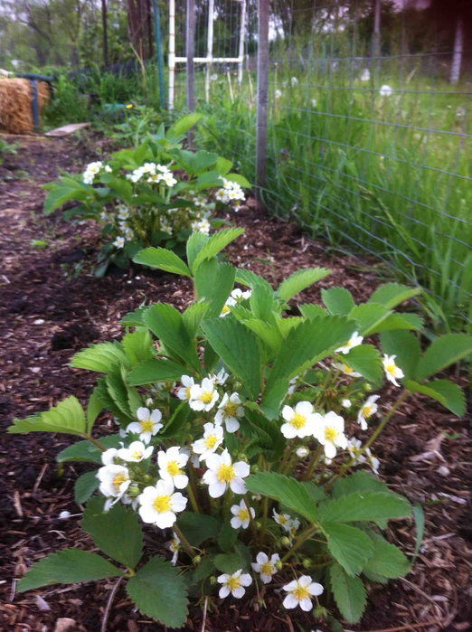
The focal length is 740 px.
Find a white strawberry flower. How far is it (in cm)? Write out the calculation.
Pixel: (161, 504)
Endpoints: (143, 522), (179, 492)
Apparent span = √((179 - 143)² + (522 - 492)²) = 47 px
True span ≈ 3.0 cm
Distance = focal length × true span / apparent span = 740 × 3.0 / 47 = 47.2 cm
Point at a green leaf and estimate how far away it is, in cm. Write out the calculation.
Pixel: (67, 570)
Endpoints: (20, 580), (111, 563)
Apparent span = √((111 - 20)² + (580 - 563)²) = 93 px
True span ≈ 6.2 cm
Distance = focal length × true span / apparent span = 740 × 6.2 / 93 = 49.3 cm
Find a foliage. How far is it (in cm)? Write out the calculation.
Pixel: (244, 439)
Endpoints: (20, 588), (410, 295)
Apparent span = √((410 - 20)² + (588 - 295)²) = 488 px
True span ≈ 34.4 cm
Distance = focal length × true span / apparent span = 740 × 34.4 / 488 = 52.2 cm
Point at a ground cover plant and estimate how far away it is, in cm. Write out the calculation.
Pixel: (149, 193)
Endpoints: (46, 213), (243, 177)
Apparent span = √((243 - 46)² + (213 - 177)²) = 200 px
True span ≈ 29.5 cm
Distance = focal length × true span / apparent span = 740 × 29.5 / 200 = 109.2 cm
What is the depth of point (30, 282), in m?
1.120
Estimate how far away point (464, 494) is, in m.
0.669
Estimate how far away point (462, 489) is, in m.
0.674
